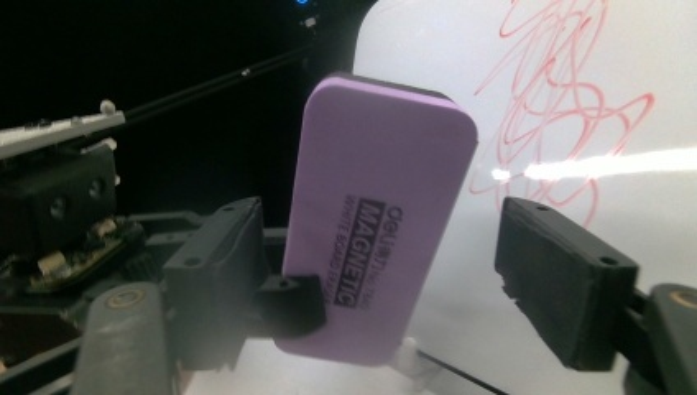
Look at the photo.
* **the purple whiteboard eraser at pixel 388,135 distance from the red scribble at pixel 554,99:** 135 millimeters
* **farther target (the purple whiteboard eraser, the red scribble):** The red scribble
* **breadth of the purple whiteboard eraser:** 48 millimeters
